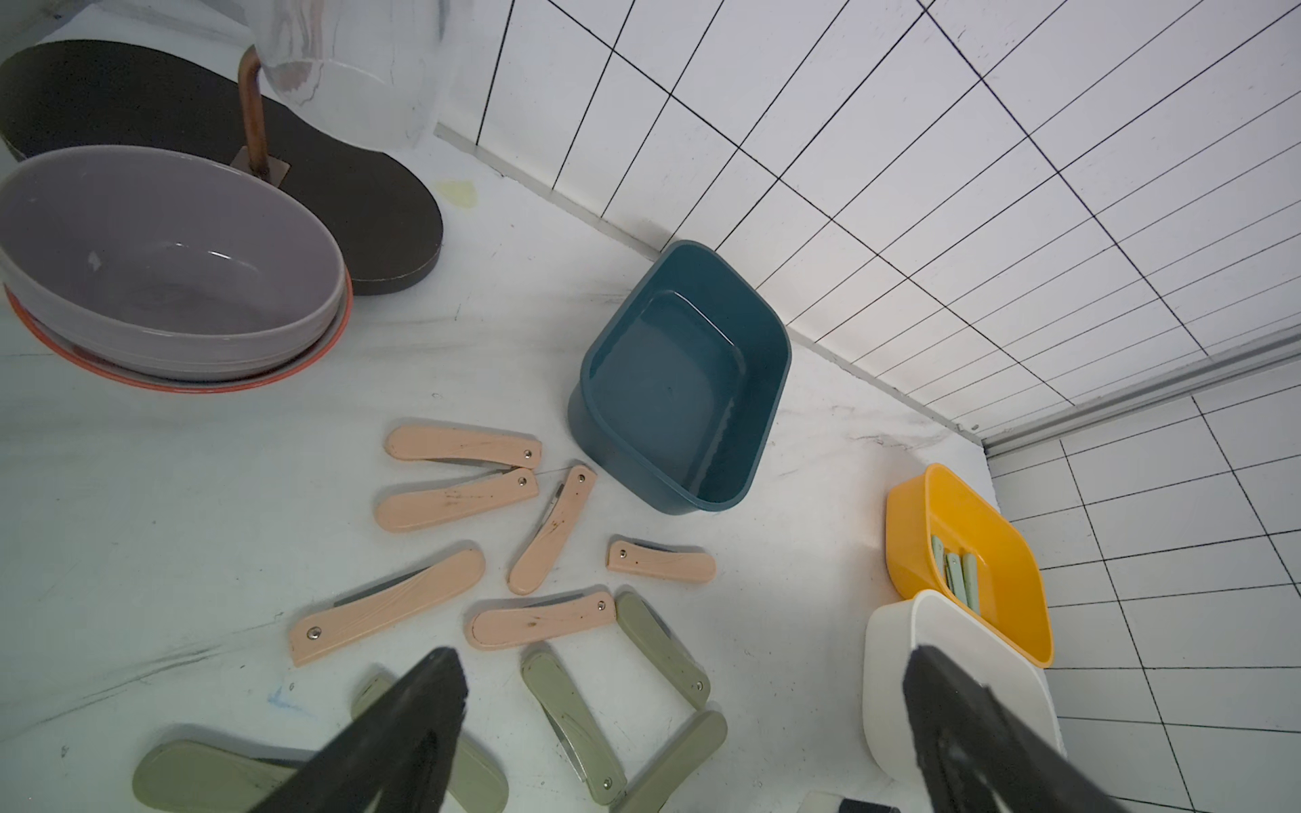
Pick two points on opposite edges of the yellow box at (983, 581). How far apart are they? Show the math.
Actual size ≈ 25.3 cm
Edges: (887, 500), (1053, 641)
Size in pixels = √((1053 - 887)² + (641 - 500)²) = 218 px
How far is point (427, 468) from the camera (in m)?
0.303
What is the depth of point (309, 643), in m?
0.235
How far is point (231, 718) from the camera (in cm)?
21.6
